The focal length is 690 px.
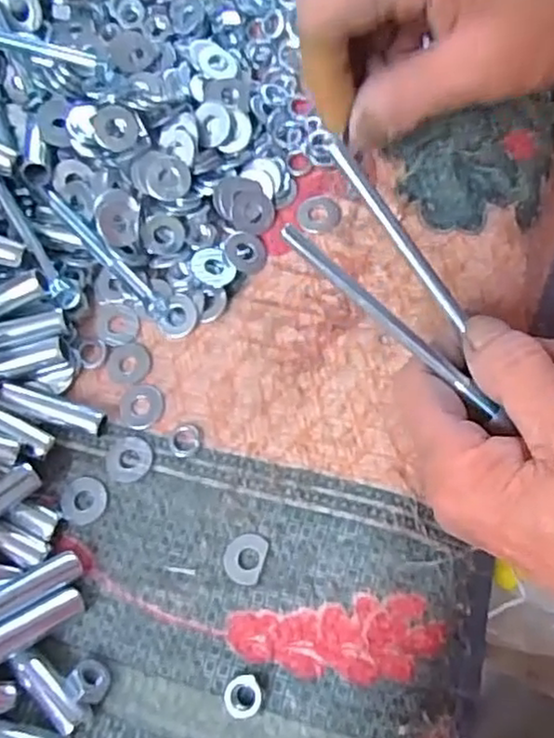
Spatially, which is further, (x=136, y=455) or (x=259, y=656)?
(x=136, y=455)

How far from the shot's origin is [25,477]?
0.26 m

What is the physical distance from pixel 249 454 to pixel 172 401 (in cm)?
4.0

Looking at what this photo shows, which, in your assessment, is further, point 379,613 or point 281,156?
point 281,156

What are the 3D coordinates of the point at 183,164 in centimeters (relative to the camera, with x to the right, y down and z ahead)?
(-4.0, -8.6, 29.9)

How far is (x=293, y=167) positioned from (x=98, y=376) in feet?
0.42

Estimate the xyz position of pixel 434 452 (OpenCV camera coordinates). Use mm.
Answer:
(51, 28, 220)

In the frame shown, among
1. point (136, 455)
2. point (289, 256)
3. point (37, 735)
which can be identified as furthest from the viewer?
point (289, 256)

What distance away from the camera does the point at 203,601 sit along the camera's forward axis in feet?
0.81

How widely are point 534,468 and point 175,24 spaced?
0.26 meters

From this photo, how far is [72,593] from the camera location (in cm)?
24.6

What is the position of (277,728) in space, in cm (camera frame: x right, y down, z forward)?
(0.0, 12.2, 22.6)

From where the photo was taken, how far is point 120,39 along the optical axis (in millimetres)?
327

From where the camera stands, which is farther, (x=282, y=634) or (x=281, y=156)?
(x=281, y=156)

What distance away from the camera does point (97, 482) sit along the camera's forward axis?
27.1cm

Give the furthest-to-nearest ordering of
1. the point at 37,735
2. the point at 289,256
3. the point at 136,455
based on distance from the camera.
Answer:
the point at 289,256 > the point at 136,455 > the point at 37,735

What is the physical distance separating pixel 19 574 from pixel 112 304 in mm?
116

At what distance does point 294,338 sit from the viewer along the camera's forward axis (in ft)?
0.93

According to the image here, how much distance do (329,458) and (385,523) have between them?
3.2cm

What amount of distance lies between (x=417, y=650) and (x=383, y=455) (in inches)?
2.80

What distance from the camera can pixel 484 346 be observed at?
23.2cm

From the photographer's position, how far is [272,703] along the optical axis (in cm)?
23.0

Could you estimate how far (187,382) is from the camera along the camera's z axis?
283 mm
